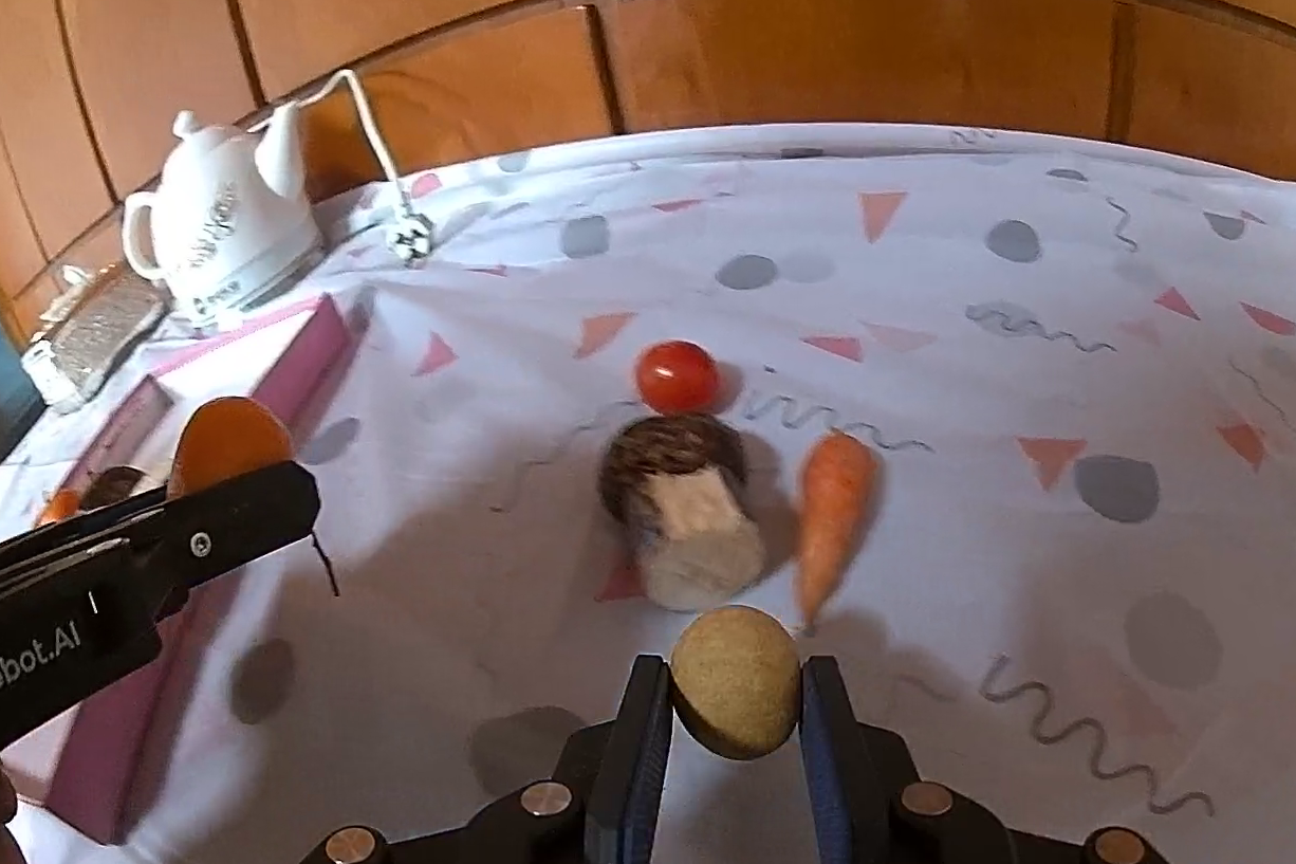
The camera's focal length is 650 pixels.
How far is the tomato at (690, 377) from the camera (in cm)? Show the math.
Real size ≈ 3.2 cm
Edges: (633, 377), (724, 377)
Apparent size = 724 − 633 = 91 px
Depth = focal length × real size / apparent size = 650 × 3.2 / 91 = 22.9 cm
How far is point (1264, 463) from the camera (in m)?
0.179
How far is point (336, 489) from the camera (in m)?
0.219
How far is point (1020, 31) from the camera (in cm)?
33.7
